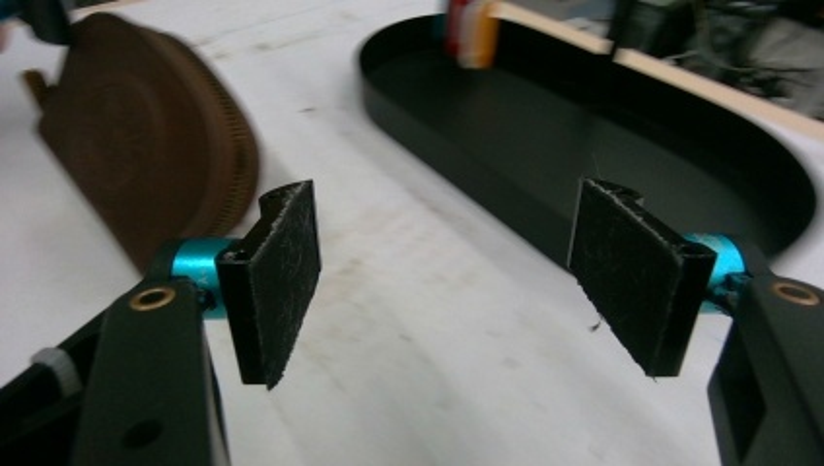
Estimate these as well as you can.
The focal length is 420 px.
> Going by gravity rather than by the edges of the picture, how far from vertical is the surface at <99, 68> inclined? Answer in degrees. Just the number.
36
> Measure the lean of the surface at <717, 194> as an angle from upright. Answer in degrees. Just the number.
87
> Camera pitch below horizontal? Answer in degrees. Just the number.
47
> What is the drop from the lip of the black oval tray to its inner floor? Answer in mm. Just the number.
28
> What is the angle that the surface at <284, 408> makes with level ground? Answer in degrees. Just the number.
0
